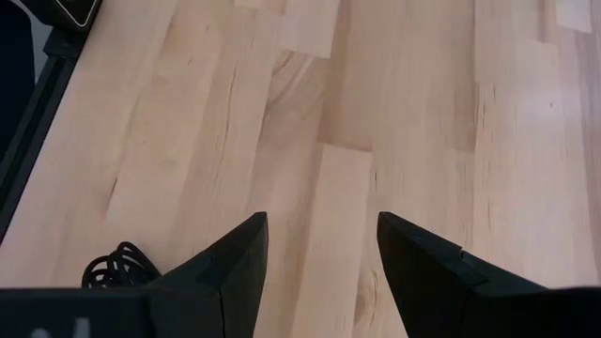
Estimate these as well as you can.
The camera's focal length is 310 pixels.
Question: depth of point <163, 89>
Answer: 0.237 meters

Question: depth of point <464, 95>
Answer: 0.277 meters

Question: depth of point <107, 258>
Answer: 0.183 meters

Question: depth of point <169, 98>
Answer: 0.236 meters

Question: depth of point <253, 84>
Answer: 0.249 meters

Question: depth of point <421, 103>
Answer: 0.268 meters

